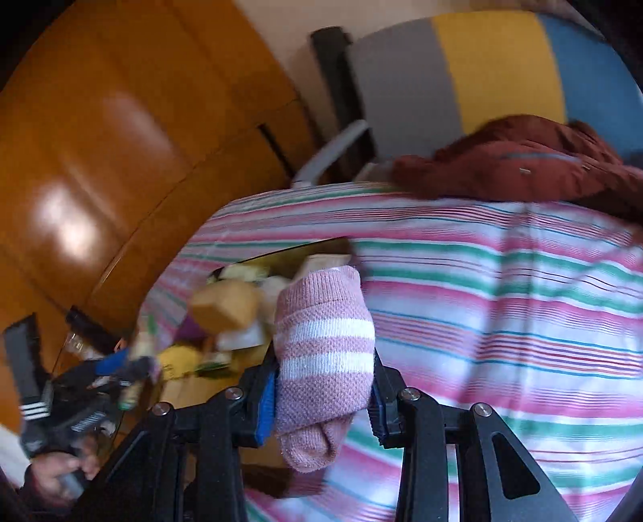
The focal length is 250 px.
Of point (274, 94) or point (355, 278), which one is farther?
point (274, 94)

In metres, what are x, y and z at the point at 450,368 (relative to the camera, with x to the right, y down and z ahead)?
(0.118, 0.078, 0.192)

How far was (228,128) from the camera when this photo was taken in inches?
35.63

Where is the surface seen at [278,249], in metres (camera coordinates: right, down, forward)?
(-0.076, -0.060, 0.447)

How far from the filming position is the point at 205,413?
6.7 centimetres

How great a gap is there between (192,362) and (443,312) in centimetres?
32.7

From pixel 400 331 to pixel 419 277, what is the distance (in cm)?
6.9

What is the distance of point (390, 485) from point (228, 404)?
0.174 meters

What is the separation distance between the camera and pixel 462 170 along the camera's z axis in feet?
0.855

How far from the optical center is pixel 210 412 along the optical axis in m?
0.067

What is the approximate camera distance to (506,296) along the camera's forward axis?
201mm

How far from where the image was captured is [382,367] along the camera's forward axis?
9.7 centimetres

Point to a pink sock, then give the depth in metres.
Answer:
[326, 353], 0.092 metres

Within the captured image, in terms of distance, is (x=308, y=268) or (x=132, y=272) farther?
(x=132, y=272)

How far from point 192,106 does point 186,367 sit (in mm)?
1034

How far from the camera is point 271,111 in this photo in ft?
3.398

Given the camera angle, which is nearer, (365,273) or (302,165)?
(365,273)

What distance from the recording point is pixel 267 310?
0.297 m
